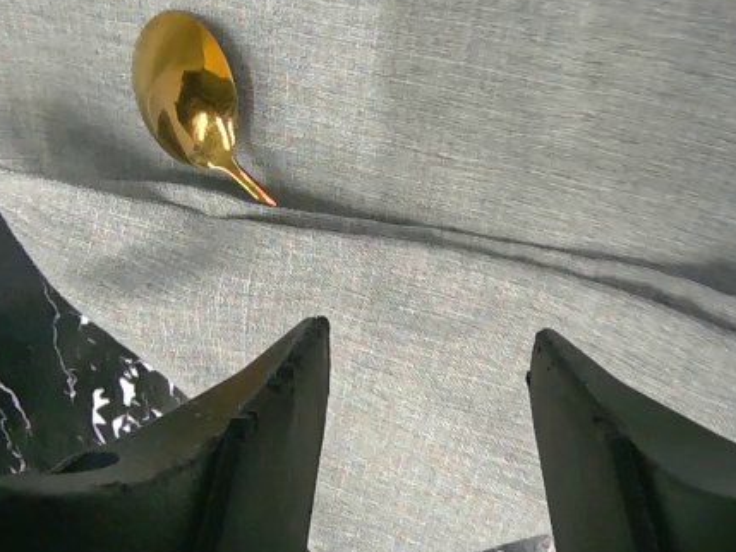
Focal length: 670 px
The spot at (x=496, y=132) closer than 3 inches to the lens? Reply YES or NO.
NO
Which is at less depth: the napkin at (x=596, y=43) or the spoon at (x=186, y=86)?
The closer one is the napkin.
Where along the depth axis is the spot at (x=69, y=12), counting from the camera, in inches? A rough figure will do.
Approximately 9 inches.
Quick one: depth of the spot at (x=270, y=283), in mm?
Close to 224 millimetres.
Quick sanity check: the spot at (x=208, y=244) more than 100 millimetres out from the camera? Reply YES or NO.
YES
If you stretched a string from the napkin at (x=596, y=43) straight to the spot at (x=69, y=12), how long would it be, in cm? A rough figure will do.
Close to 16 centimetres.
